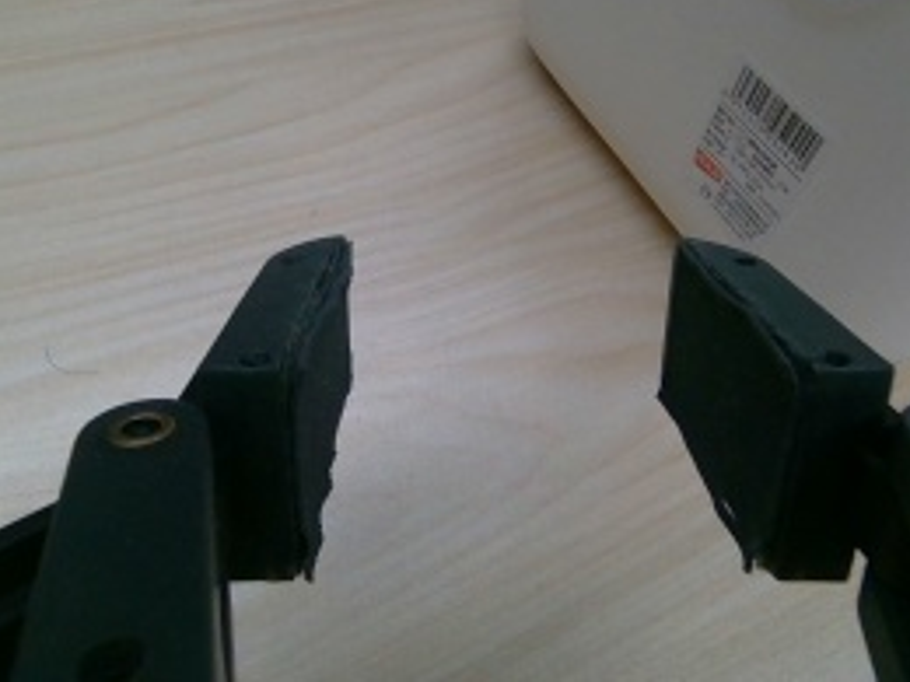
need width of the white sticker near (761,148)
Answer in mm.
I'd estimate 25 millimetres.
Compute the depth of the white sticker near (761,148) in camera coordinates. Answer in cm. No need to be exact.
The white sticker near (761,148) sits about 16 centimetres away.
